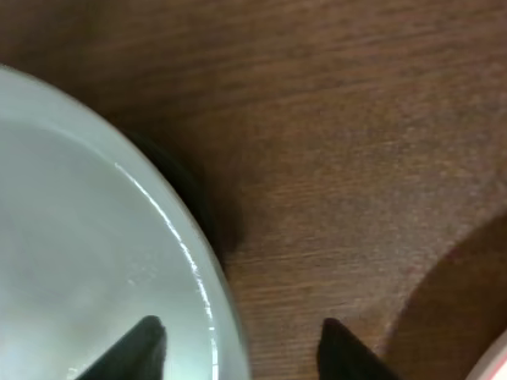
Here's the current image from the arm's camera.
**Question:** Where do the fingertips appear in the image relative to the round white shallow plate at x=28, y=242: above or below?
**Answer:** The fingertips appear below the round white shallow plate at x=28, y=242 in the image.

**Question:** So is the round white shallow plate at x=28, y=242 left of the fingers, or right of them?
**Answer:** Confirmed: left.

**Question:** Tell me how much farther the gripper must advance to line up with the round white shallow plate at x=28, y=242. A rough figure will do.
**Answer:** Around 4 cm to go.

